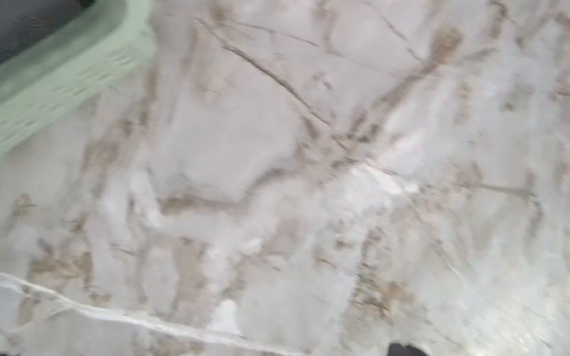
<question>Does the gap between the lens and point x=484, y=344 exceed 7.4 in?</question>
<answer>yes</answer>
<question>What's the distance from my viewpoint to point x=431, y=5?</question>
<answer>approx. 10.3 in</answer>
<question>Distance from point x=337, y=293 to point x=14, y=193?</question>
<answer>approx. 7.1 in</answer>
